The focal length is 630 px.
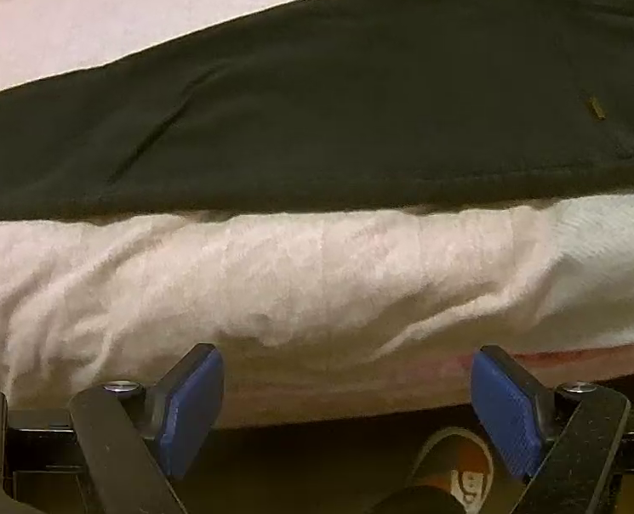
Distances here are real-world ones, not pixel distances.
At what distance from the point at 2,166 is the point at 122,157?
0.430 feet

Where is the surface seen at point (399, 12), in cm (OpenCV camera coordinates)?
(7.3, -21.6, 53.6)

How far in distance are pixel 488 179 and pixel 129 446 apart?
0.41m

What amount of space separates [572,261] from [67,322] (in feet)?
1.25

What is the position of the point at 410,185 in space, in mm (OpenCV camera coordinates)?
(68, -52, 462)

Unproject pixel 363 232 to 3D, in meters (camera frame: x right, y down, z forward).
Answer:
(0.033, -0.017, 0.456)

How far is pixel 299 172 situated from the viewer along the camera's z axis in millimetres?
482

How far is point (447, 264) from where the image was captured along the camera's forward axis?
1.449 feet

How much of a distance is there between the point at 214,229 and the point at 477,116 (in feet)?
0.72

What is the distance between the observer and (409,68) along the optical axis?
0.51m

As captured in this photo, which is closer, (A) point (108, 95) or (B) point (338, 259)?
(B) point (338, 259)

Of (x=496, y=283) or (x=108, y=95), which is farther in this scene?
(x=108, y=95)

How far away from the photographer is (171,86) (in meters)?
0.54

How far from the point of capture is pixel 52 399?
1.629ft

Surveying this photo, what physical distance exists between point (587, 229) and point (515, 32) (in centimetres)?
19.0

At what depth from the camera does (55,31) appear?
617 mm

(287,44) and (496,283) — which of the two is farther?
(287,44)

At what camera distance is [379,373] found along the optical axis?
526 millimetres

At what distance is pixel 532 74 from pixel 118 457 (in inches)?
19.19

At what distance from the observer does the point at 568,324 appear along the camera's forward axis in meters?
0.48

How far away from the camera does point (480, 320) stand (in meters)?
0.45
